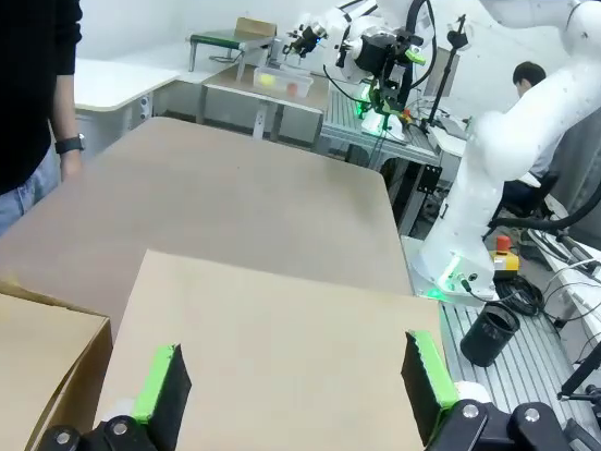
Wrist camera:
**Question:** How far back from the lens is the spot at pixel (246, 105)?
**Answer:** 245.9 cm

**Question:** distance the spot at pixel (597, 400) and the spot at pixel (256, 395)
**Answer:** 61.1 cm

**Question:** For the spot at pixel (481, 86) and the spot at pixel (232, 196), which is farther from the camera?
**Answer:** The spot at pixel (481, 86)

**Question:** Estimate the depth separation of the spot at pixel (506, 378) relative to the spot at pixel (256, 395).
**Answer:** 30.9 cm

**Question:** Checking: how far is the spot at pixel (597, 400) from my camera right now?
**Answer:** 48.4 cm

**Question:** What's the distance from my viewpoint to the spot at pixel (156, 207)?
**Answer:** 58.7 cm

**Question:** If you measured straight from the spot at pixel (156, 207) to the spot at pixel (232, 196) with a ruler, what would you get?
**Answer:** 12.8 cm

